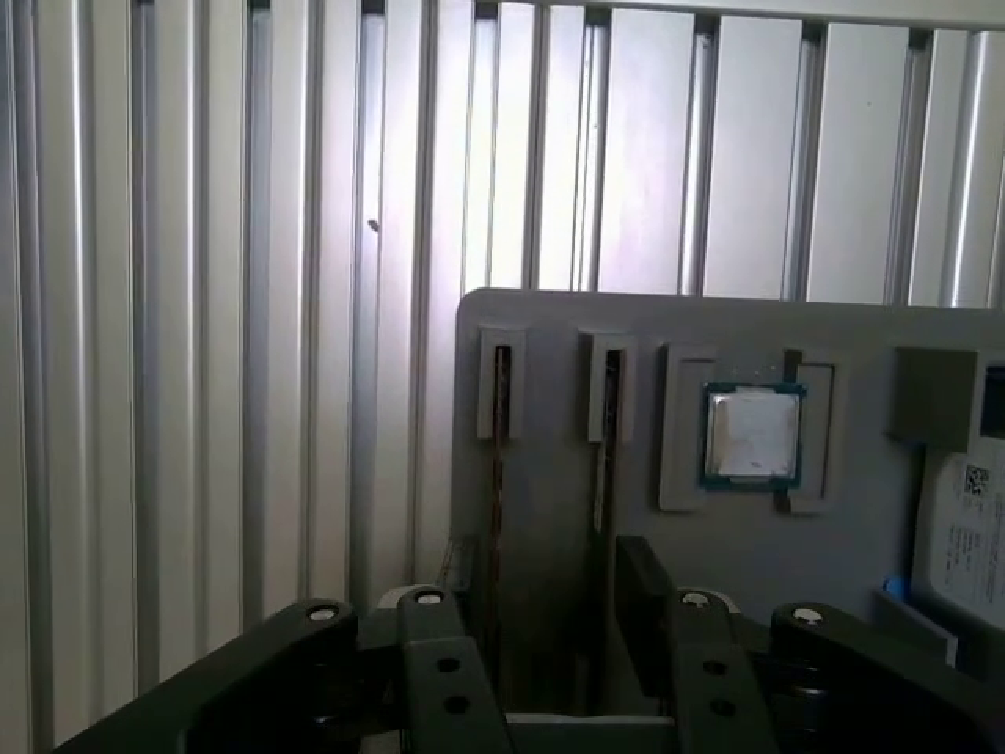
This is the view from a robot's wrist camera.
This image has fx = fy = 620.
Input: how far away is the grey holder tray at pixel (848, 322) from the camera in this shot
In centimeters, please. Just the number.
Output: 22.3
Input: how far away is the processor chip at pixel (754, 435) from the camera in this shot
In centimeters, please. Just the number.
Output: 21.4
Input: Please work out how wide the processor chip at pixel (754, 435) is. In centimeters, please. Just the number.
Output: 3.4
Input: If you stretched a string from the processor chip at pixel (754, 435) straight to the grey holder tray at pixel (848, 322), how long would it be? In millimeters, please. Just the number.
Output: 56
